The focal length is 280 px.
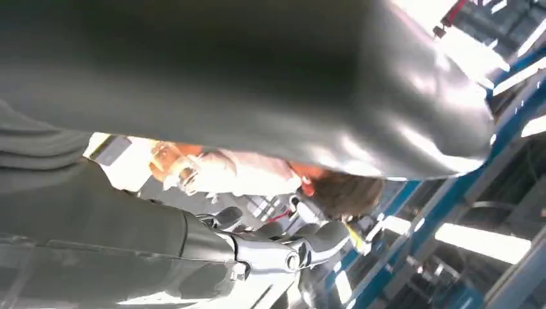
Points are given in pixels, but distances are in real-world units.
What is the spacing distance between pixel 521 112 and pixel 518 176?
992 millimetres

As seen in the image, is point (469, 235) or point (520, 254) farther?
point (469, 235)

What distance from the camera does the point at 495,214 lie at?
308.6cm

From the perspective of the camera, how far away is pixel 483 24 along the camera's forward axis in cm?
424.6

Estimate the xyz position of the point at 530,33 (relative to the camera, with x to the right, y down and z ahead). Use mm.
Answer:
(3765, -1810, 4047)

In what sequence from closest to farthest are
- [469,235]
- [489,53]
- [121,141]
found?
1. [121,141]
2. [469,235]
3. [489,53]

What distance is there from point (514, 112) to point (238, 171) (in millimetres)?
4307

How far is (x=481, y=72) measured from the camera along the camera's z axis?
4.277m

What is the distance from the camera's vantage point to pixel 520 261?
2001 mm

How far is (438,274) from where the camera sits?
6.622 feet

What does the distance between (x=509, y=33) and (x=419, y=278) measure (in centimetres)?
416.8

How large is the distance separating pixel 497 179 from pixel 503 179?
90mm

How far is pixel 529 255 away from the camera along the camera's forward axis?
1965 millimetres

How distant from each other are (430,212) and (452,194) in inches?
14.61

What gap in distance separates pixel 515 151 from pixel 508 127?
364mm

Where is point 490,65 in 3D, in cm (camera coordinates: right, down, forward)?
(333.8, -140.8, 424.1)

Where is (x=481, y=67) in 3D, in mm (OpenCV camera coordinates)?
(3223, -1389, 4274)

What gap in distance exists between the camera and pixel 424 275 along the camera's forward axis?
2097 mm

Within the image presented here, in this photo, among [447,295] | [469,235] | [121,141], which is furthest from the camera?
[469,235]

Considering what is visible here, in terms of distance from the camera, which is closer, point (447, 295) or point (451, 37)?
point (447, 295)

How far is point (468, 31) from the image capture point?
4.326 m

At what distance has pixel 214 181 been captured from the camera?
2.309ft

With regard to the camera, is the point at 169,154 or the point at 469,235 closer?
the point at 169,154
